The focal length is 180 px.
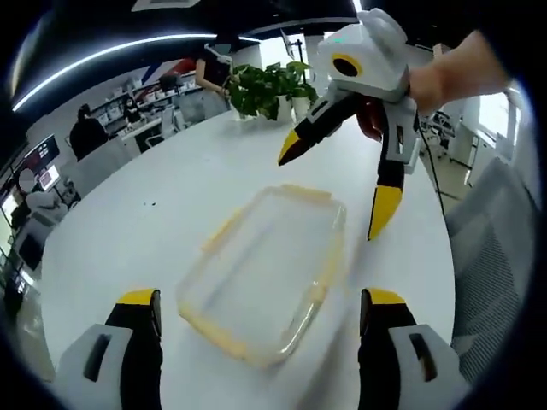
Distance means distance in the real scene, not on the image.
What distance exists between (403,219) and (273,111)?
0.613 meters

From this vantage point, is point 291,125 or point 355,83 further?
point 291,125

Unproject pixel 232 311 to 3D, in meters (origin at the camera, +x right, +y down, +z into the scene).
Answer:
(-0.043, 0.118, 0.177)

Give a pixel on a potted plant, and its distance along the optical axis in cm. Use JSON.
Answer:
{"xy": [265, 85], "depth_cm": 56.2}

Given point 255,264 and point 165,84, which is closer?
point 255,264

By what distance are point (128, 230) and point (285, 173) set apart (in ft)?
1.220

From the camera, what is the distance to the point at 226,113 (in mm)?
1111

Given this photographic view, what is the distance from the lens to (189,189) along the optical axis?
38.9 cm

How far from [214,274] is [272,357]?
0.127 m

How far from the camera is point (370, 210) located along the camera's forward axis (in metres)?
0.267

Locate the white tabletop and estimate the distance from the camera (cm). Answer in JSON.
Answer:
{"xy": [154, 213], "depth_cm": 33.8}

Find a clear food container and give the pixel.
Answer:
(267, 273)

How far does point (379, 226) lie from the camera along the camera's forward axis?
0.426ft

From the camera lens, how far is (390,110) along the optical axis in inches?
4.80

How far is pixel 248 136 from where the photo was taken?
0.615m

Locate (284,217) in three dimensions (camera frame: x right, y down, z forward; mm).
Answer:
(22, 17, 283)

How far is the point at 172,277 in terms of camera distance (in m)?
0.217

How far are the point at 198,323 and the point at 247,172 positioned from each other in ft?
1.064

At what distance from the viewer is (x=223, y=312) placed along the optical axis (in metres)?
0.177

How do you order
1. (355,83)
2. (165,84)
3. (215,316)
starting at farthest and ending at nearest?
1. (165,84)
2. (215,316)
3. (355,83)
